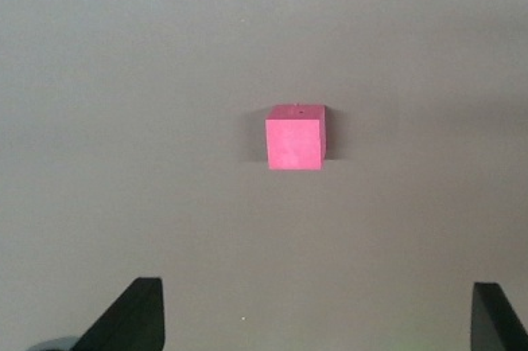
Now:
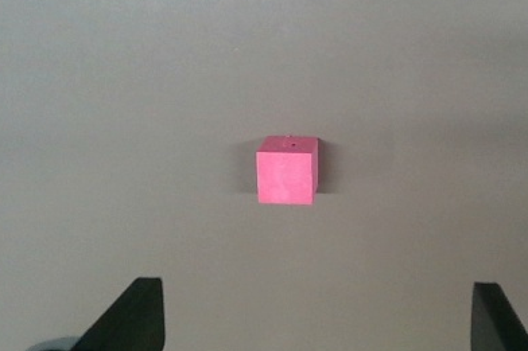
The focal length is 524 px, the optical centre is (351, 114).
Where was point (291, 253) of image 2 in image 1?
[302, 219]
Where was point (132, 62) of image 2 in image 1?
[141, 36]
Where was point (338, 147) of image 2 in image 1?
[344, 114]
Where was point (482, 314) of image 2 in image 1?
on the gripper
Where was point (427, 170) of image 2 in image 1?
[432, 134]
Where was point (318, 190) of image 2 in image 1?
[326, 156]
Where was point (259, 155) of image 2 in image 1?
[268, 122]
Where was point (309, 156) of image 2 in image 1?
[316, 123]
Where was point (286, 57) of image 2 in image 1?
[291, 26]
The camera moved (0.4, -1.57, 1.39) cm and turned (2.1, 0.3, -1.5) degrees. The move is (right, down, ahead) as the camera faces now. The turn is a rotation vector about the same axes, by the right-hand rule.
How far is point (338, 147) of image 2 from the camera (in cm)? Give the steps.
Match in image 1: (344, 114)
Lens distortion: small
With the camera's turn undone = (344, 114) rotated by (-2.1, -0.3, 1.5) degrees = (341, 133)
Shift in y = 133 - 147 = -14 px
Pixels from centre = 133 - 114 = 19 px
Depth = (focal length · move down - pixels from centre · move ahead) / shift = (524 · (-1.57) - 19 · 1.39) / (-14) = (-822.68 - 26.41) / (-14) = -849.09 / (-14) = 60.6 cm
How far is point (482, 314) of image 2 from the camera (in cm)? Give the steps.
Match in image 1: it moves with the camera, so can't triangulate
Depth by eye ≈ 13.8 cm
